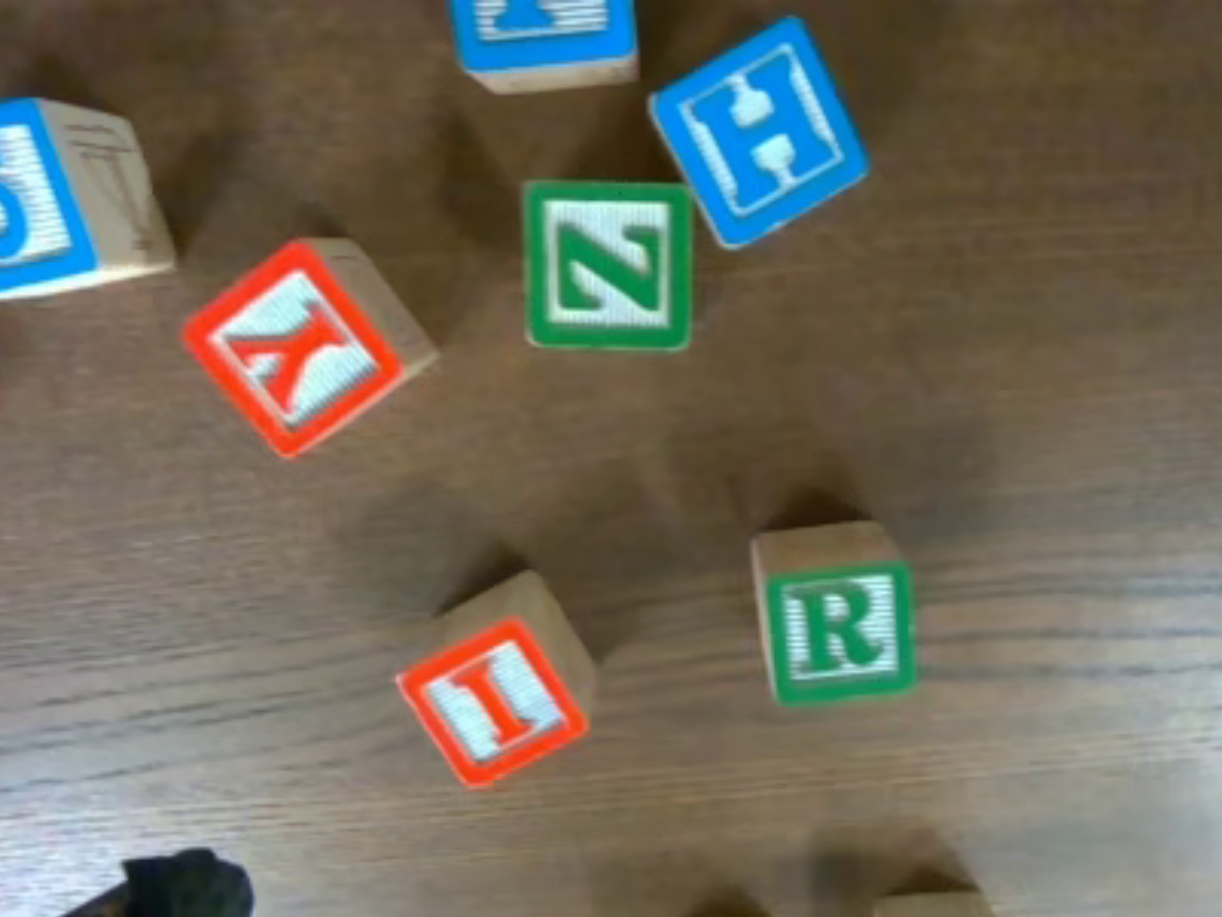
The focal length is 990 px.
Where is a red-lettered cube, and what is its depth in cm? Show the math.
Position in the image: (306, 339)
Endpoints: (255, 272), (361, 413)
Size in pixels = sqrt((361 - 255)^2 + (413 - 272)^2) = 176 px
Actual size ≈ 3.1 cm
Depth = focal length * actual size / size in pixels = 990 * 3.1 / 176 = 17.4 cm
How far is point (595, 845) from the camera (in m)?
0.253
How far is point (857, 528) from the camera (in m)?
0.225
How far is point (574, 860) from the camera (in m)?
0.254
